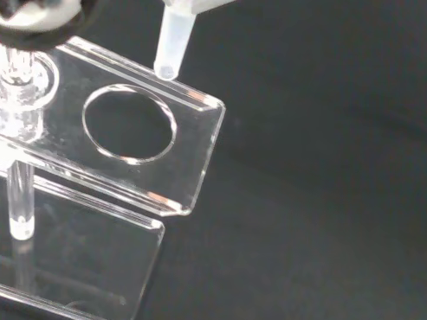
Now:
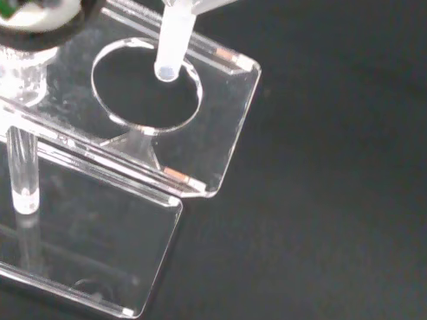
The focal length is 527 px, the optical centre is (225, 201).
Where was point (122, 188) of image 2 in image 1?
[108, 214]
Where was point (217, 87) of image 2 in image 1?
[188, 122]
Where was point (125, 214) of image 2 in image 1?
[111, 238]
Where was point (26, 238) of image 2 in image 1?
[21, 263]
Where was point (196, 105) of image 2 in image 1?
[170, 138]
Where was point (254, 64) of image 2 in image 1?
[219, 102]
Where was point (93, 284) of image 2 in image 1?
[83, 304]
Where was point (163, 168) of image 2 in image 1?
[145, 191]
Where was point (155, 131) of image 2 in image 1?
[137, 161]
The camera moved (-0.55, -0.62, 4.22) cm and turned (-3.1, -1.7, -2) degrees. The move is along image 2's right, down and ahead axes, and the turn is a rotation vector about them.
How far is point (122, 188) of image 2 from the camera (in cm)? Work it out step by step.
In image 1: (108, 214)
Lens distortion: small
With the camera's turn undone = (108, 214) rotated by (3.1, 1.7, 2) degrees = (124, 182)
Disparity in y = 182 - 188 = -6 px, too small to triangulate
Depth ≈ 39.3 cm
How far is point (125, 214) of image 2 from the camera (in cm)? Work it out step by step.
In image 1: (111, 238)
Lens distortion: small
With the camera's turn undone = (111, 238) rotated by (3.1, 1.7, 2) degrees = (127, 206)
Disparity in y = 206 - 214 = -8 px, too small to triangulate
Depth ≈ 38.5 cm
